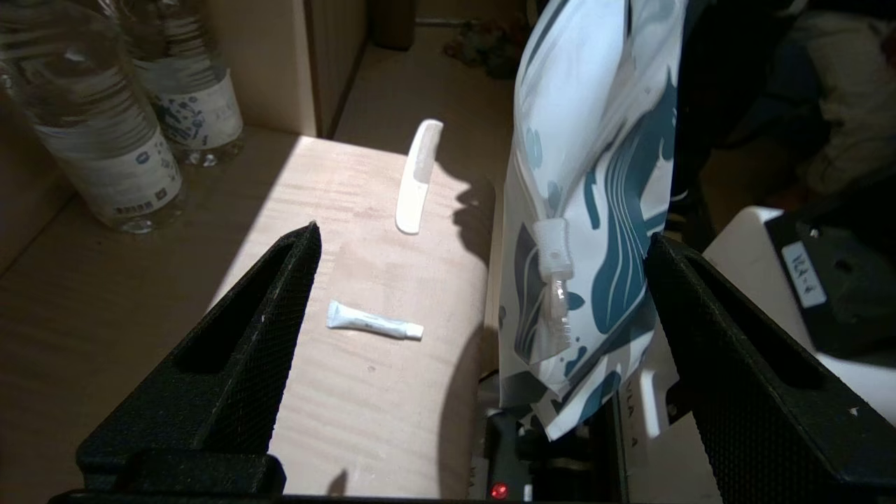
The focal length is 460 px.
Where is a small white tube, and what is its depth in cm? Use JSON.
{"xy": [374, 320], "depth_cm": 33.7}
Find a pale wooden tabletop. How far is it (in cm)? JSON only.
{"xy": [336, 392], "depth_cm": 31.1}
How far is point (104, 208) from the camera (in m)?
0.333
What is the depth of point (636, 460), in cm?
40.3
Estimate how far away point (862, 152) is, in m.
1.336
